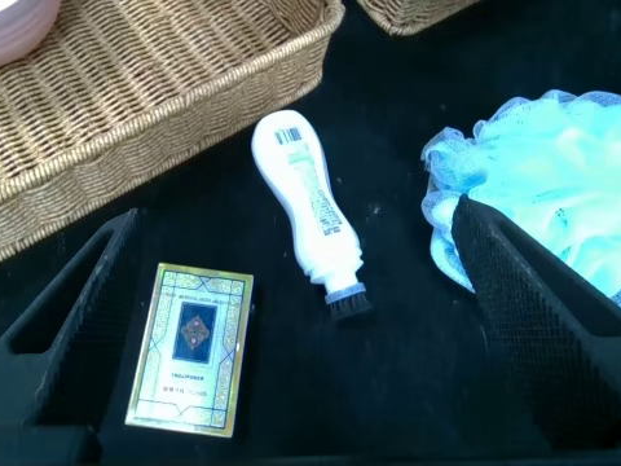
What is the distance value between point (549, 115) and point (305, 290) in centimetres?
18.2

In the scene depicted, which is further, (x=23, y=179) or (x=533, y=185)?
(x=533, y=185)

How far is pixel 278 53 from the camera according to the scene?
27.2 cm

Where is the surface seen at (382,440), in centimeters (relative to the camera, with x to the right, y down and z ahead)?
(4.3, 12.8, 26.3)

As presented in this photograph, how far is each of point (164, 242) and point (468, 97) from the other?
28.2cm

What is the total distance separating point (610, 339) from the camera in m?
0.080

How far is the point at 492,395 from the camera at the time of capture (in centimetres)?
28.6

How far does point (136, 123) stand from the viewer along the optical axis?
9.28 inches

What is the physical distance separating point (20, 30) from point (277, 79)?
178mm

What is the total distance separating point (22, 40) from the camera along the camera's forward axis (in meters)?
0.268

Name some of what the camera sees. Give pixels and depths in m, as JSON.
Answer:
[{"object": "blue bath pouf", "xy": [559, 168], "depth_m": 0.239}, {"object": "white brush bottle", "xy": [304, 206], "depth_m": 0.274}, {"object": "card box", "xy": [193, 348], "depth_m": 0.244}]

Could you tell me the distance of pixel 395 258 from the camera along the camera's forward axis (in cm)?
30.9

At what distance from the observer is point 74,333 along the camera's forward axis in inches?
2.77

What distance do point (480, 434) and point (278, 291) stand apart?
15.5 cm

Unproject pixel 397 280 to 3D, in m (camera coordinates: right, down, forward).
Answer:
(0.061, 0.033, 0.303)

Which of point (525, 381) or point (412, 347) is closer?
point (525, 381)

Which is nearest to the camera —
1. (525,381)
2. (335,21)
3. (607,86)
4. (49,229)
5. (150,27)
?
(525,381)

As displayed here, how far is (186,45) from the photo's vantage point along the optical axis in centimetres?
33.2
